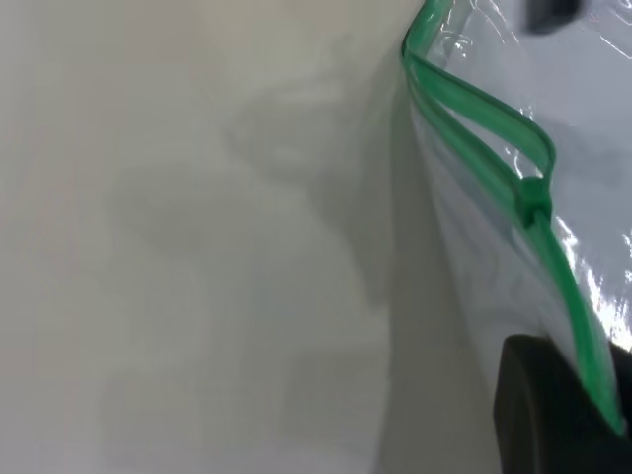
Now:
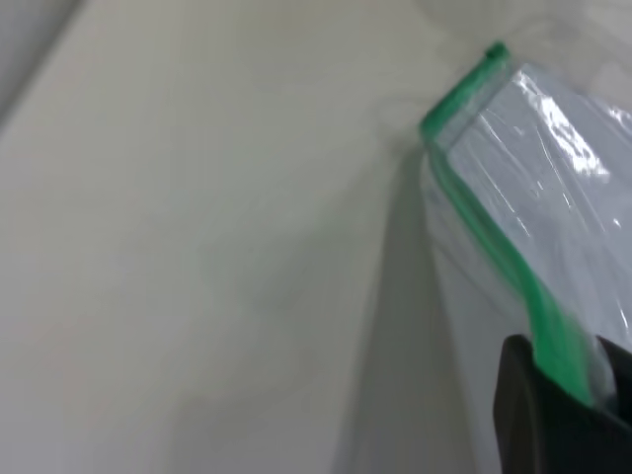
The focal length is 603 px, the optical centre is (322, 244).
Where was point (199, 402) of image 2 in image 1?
out of view
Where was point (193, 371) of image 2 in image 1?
out of view
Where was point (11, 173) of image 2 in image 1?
out of view
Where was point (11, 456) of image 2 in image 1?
out of view
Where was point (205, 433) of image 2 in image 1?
out of view
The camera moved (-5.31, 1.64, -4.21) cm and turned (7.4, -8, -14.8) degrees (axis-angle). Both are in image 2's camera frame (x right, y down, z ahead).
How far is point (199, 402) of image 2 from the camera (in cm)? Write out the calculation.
Same point in image 1: out of view, so can't triangulate
Depth: about 22.4 cm
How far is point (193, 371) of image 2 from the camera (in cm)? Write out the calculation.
Same point in image 1: out of view, so can't triangulate
Depth: about 23.1 cm
